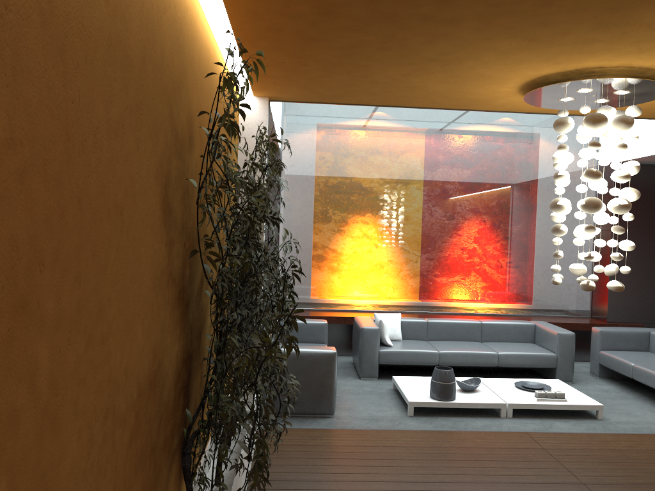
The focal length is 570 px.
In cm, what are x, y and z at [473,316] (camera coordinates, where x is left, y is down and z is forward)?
(-222, 109, 866)

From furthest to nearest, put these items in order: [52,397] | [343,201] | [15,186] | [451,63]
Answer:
[343,201], [451,63], [52,397], [15,186]

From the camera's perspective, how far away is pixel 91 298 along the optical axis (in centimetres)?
152

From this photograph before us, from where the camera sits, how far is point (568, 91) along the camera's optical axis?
419 cm

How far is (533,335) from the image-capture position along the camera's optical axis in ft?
25.7

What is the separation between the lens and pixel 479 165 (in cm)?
883

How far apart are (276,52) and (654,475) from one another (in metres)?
4.29

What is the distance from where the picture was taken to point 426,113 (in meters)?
8.77

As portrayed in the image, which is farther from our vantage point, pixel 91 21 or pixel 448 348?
pixel 448 348

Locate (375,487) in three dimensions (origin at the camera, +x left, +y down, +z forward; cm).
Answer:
(-34, 174, 407)

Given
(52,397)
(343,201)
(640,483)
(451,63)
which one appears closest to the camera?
(52,397)

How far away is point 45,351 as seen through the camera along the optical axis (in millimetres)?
1245

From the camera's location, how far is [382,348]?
714 cm

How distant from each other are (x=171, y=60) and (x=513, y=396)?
5.08 m

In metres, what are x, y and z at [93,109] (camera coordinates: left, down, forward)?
(0.61, -0.36, 1.49)

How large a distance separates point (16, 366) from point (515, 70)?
12.2 ft

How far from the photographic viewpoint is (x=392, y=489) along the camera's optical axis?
4.05 meters

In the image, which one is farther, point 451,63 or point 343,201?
point 343,201

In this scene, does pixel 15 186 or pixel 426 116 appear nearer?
pixel 15 186

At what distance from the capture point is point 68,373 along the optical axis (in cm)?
138

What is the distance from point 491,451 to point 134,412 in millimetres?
3726

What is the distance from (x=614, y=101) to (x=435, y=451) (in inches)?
125

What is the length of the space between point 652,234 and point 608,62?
19.0 feet
